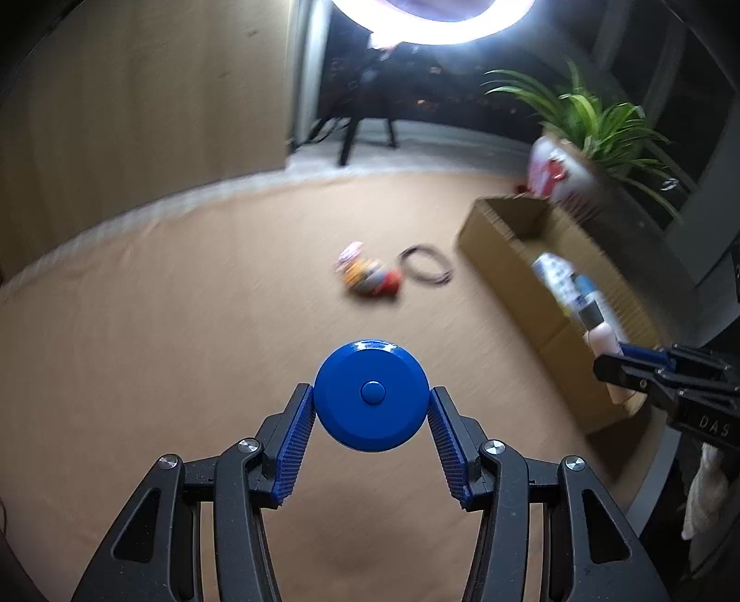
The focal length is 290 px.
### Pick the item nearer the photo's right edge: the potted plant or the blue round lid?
the potted plant

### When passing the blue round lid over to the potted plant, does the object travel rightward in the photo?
yes

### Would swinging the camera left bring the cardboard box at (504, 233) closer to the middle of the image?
no

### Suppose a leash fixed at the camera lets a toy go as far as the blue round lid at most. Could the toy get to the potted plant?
no

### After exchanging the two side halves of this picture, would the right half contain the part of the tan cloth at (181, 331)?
yes

